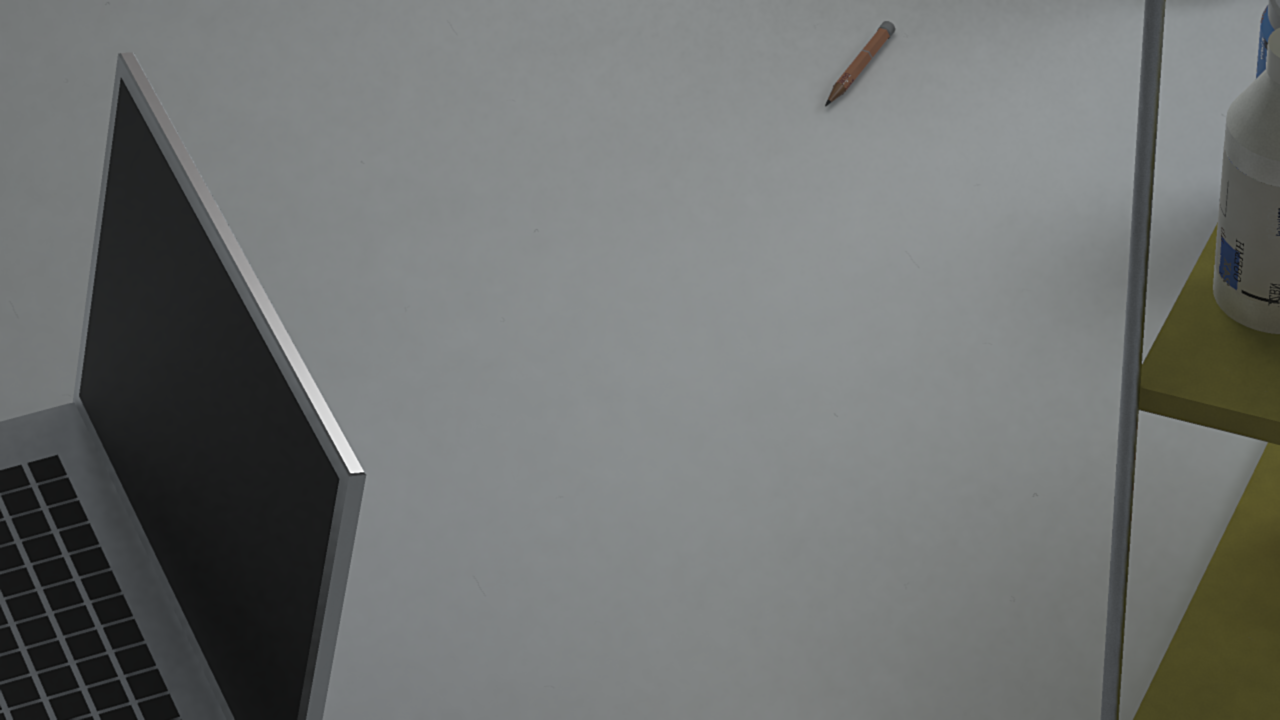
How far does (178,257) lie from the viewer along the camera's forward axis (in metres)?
2.044

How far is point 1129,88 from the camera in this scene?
2432 mm

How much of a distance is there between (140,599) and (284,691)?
0.172 m

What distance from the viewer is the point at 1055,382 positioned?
2.233 meters

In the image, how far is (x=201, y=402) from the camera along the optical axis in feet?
6.661

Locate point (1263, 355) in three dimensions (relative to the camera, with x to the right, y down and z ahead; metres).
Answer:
(0.268, -0.002, 1.861)

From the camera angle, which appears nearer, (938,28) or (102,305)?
(102,305)

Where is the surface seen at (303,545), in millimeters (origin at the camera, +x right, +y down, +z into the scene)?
(-149, 82, 1916)

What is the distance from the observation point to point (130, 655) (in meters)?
2.070

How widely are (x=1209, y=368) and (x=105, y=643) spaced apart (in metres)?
0.564

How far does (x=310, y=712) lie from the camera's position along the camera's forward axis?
1.932 meters

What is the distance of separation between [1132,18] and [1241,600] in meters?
0.509

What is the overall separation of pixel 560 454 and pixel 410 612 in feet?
0.448

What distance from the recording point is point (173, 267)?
2.052 m

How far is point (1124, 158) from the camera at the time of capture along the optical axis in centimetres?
238.2

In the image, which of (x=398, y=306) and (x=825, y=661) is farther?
(x=398, y=306)

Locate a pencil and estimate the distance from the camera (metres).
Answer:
(861, 60), 2.445 metres

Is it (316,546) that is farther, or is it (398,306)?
(398,306)
